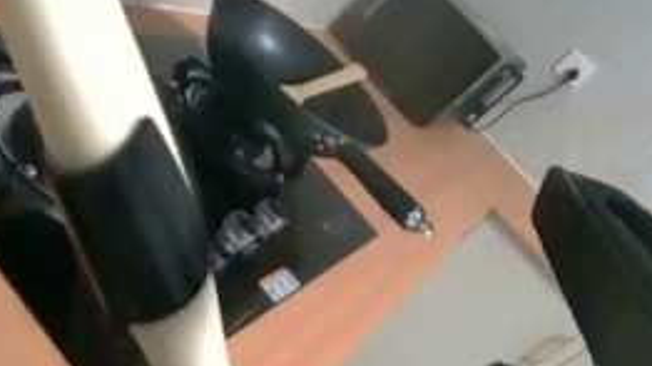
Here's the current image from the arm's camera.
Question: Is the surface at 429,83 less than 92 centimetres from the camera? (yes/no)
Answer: no

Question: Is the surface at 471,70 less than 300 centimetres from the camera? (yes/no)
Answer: yes

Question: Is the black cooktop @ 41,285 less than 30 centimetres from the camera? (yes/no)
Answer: no

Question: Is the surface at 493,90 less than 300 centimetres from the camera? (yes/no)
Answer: yes

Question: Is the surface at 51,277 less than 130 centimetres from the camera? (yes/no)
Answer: yes

